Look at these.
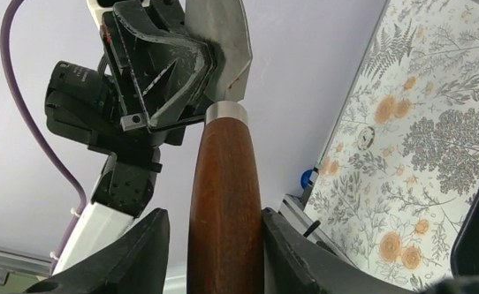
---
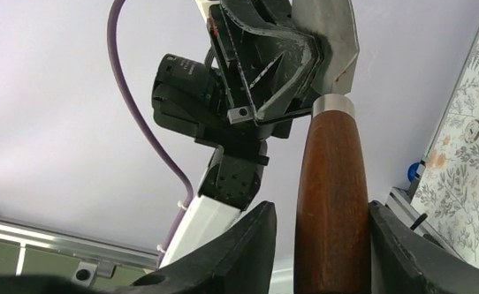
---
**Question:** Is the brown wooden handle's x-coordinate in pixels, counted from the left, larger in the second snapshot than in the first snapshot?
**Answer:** Yes.

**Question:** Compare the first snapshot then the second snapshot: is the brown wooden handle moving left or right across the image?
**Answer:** Right.

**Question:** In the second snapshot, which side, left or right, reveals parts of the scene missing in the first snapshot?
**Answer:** Left.

